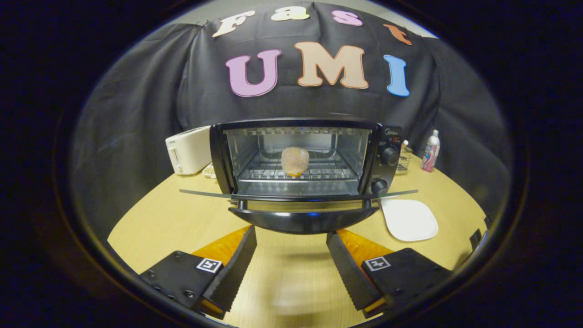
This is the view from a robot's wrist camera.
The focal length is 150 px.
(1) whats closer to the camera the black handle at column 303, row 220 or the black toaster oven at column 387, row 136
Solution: black handle
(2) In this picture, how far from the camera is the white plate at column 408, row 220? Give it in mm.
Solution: 227
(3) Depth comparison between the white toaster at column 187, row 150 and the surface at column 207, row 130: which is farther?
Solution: surface at column 207, row 130
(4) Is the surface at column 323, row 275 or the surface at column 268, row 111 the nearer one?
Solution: surface at column 323, row 275
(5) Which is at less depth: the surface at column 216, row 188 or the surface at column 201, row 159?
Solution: surface at column 216, row 188
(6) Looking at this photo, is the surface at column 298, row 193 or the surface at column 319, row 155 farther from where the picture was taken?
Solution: surface at column 319, row 155
